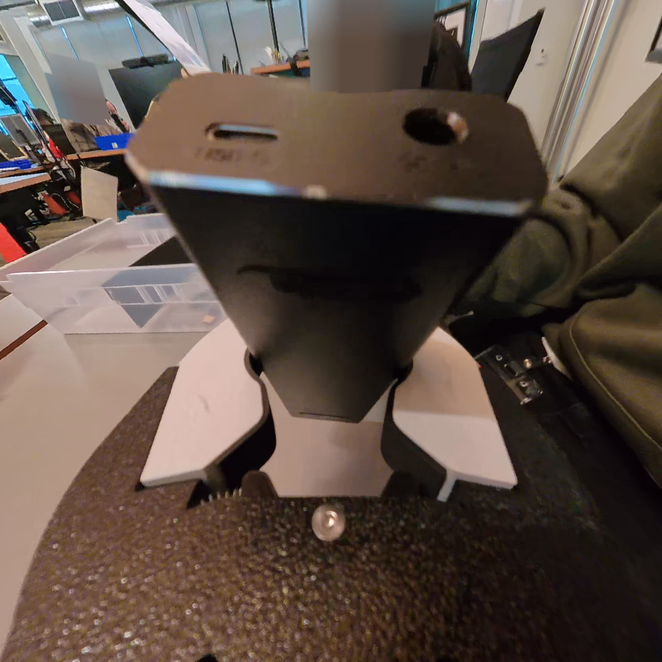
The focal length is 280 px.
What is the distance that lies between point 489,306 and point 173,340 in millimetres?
389

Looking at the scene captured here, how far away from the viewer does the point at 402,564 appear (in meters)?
0.044

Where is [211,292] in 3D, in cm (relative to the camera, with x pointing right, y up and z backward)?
(-13.7, 4.4, -31.7)

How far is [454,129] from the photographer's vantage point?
0.039m

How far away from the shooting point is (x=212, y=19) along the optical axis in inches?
195.28

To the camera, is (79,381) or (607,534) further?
(79,381)

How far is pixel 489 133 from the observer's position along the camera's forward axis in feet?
0.123

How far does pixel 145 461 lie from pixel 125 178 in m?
3.713

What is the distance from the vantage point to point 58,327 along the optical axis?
0.389 metres

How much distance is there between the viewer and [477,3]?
3232 millimetres

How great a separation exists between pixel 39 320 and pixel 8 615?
0.427 meters

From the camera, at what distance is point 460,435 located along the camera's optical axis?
68 mm

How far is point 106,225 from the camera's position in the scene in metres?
0.479

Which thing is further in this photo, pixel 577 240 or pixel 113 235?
pixel 113 235

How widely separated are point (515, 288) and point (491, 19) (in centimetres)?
457.2

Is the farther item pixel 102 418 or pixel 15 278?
pixel 15 278

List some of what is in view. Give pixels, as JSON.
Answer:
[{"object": "clear plastic bin", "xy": [107, 286]}]

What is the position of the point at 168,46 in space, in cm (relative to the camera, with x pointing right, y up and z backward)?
(-49.0, 86.0, -83.9)
